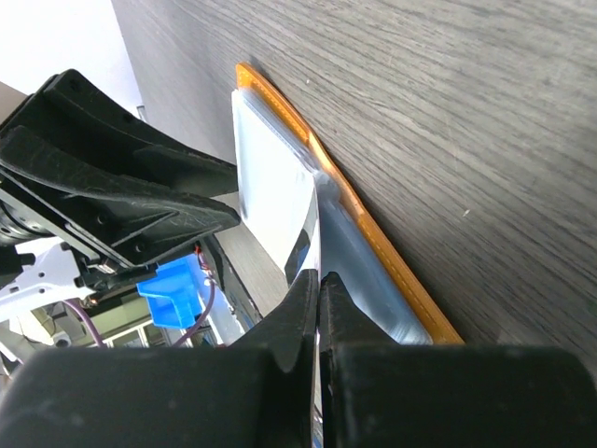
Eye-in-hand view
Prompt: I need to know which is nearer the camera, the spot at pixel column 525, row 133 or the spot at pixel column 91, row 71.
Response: the spot at pixel column 525, row 133

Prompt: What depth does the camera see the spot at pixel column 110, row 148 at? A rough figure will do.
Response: 252 mm

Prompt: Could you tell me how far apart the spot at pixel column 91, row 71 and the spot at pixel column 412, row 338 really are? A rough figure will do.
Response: 709 mm

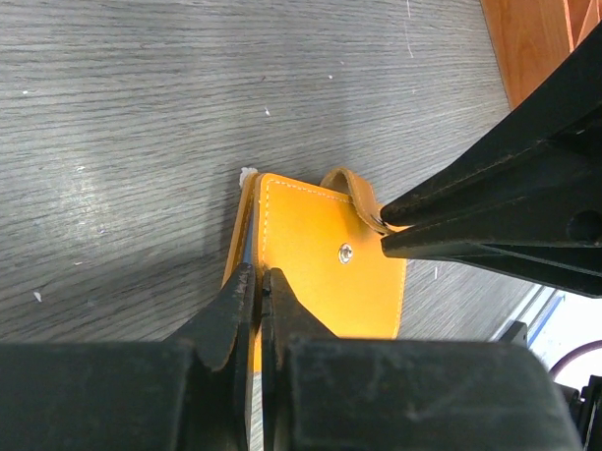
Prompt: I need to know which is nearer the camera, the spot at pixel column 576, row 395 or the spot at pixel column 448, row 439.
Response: the spot at pixel column 448, row 439

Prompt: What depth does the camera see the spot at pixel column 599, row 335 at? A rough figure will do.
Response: 613 mm

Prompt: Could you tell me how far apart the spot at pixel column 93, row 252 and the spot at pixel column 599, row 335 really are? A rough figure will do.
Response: 693 mm

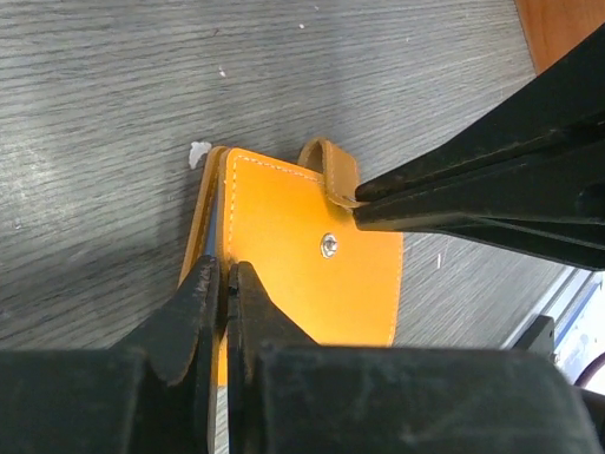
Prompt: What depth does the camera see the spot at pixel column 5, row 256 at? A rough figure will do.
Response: 113 mm

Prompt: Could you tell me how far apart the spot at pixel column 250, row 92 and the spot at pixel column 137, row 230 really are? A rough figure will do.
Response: 63 mm

